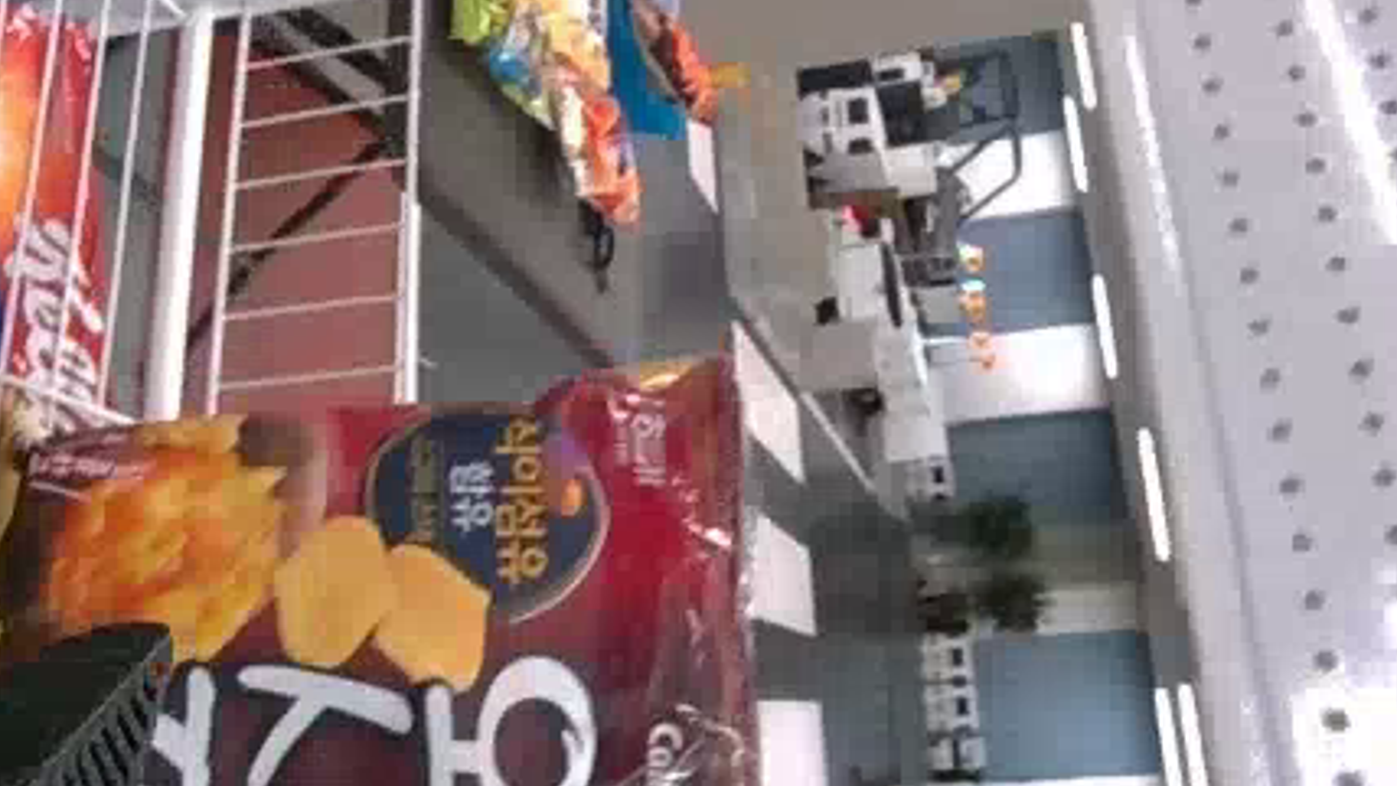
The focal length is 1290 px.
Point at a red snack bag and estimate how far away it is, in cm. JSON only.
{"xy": [458, 621], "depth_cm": 36.1}
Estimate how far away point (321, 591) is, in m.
0.356
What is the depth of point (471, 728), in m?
0.355
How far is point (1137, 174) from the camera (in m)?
0.402
